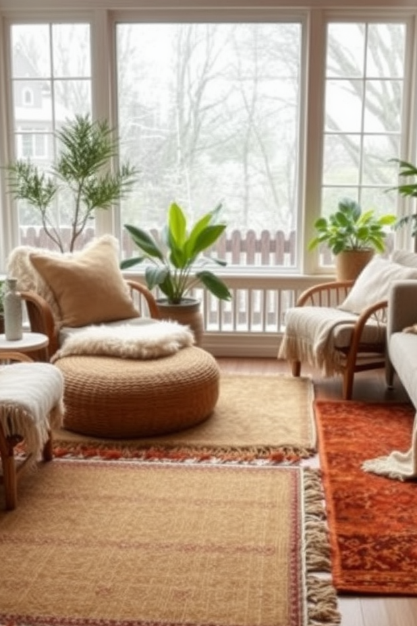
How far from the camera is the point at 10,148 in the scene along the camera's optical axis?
6167 millimetres

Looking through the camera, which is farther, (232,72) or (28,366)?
(232,72)

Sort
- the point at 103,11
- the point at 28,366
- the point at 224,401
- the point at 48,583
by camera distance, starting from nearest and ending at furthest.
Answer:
the point at 48,583, the point at 28,366, the point at 224,401, the point at 103,11

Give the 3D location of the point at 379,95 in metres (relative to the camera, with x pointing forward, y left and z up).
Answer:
(5.93, -1.14, 1.44)

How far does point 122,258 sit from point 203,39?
157 centimetres

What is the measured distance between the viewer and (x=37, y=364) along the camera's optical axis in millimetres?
3912

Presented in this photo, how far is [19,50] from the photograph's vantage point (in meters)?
6.07

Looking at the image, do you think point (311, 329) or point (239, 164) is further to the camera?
point (239, 164)

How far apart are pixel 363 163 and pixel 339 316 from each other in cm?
141

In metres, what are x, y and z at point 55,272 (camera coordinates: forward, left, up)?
(5.04, 0.87, 0.23)

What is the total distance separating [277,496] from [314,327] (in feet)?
5.62

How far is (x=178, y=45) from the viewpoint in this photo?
6.04 metres

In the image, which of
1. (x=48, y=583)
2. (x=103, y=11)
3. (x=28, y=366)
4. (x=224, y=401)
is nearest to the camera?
(x=48, y=583)

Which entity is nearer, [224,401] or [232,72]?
[224,401]

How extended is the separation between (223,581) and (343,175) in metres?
3.79

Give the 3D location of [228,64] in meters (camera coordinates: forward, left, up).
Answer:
(6.04, -0.14, 1.67)

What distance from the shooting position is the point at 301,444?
4.18 m

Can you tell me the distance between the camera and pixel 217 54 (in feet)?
19.8

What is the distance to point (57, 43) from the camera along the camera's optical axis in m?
6.04

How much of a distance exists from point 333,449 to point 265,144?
8.84 ft

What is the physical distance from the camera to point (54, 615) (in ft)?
8.53

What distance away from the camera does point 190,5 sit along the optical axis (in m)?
5.87

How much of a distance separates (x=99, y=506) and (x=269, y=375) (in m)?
2.32
